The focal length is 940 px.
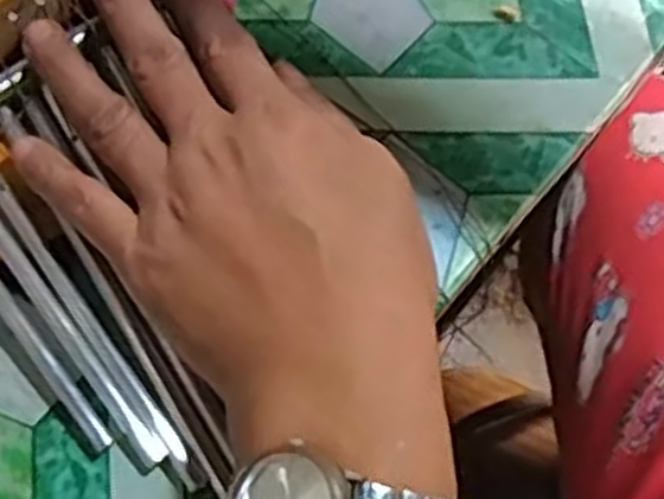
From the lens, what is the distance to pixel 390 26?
35.3cm

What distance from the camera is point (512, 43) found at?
0.354 m

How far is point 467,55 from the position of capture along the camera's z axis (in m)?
0.352

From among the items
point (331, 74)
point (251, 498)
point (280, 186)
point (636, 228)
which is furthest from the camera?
point (636, 228)

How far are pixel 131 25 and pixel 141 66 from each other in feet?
0.059

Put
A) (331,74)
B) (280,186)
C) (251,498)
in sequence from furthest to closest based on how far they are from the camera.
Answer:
1. (331,74)
2. (280,186)
3. (251,498)

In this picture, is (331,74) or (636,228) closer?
(331,74)

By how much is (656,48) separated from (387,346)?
0.177 metres

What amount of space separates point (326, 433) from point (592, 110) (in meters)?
0.170

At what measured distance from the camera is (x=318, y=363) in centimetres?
25.3

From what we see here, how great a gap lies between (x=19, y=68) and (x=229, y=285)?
0.373 ft

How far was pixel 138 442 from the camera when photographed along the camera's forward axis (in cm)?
29.0

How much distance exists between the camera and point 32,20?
1.028 ft

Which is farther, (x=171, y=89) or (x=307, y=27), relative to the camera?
(x=307, y=27)

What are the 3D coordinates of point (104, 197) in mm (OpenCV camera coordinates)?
(-71, -16, 289)

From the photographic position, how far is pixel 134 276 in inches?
11.04

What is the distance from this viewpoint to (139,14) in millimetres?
308

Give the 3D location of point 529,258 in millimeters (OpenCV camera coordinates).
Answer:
(126, 6, 614)

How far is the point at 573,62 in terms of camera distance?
0.353 m

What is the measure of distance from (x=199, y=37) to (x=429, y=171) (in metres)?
0.092

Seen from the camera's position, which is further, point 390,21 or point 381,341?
point 390,21

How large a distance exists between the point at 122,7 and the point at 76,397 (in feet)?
0.424

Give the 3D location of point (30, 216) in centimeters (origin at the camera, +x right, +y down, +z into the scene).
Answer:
(-9.9, -1.1, 30.3)
